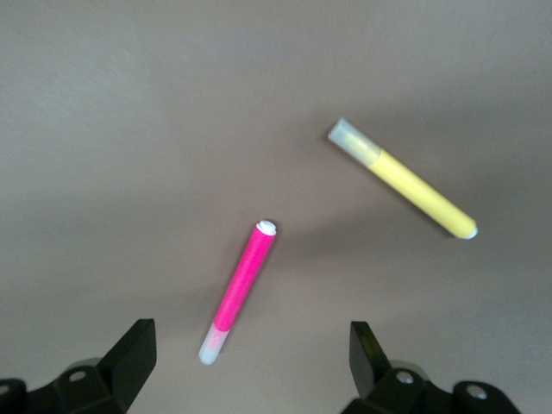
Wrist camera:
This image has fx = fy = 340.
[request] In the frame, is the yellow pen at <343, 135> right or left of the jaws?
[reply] right
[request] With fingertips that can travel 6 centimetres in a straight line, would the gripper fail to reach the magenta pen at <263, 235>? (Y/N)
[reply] Y
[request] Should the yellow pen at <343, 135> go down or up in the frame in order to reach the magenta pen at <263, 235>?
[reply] down
